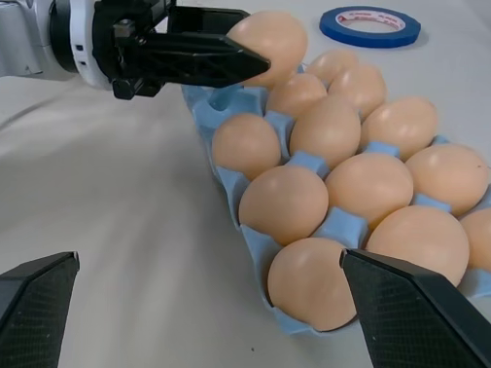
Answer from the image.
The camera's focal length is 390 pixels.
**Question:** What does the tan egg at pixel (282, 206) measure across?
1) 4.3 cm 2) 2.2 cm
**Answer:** 1) 4.3 cm

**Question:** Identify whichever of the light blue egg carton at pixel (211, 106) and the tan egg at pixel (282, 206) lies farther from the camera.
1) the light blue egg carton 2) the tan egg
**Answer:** 1) the light blue egg carton

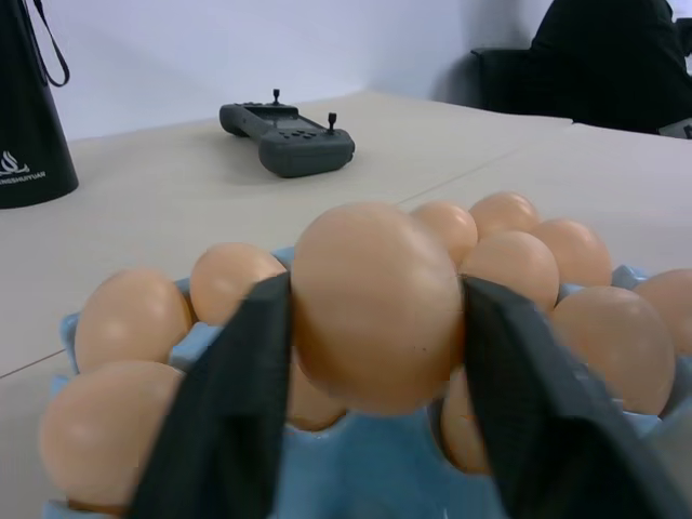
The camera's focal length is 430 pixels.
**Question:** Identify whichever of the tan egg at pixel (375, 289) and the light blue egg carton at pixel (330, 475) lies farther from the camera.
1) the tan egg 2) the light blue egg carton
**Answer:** 2) the light blue egg carton

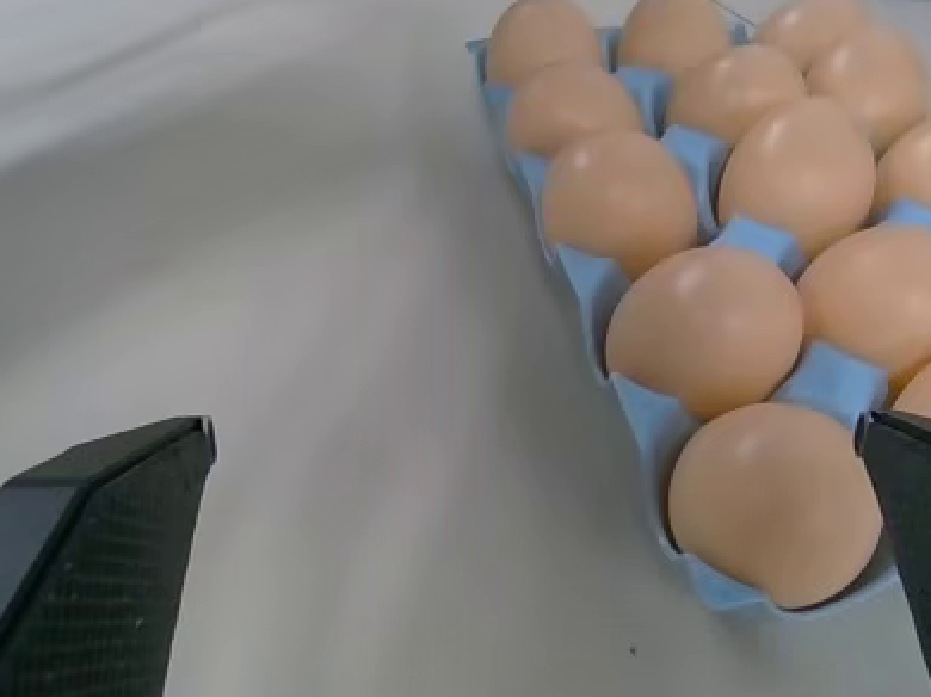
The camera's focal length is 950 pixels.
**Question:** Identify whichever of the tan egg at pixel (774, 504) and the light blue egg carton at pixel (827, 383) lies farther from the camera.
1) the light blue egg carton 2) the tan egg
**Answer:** 1) the light blue egg carton

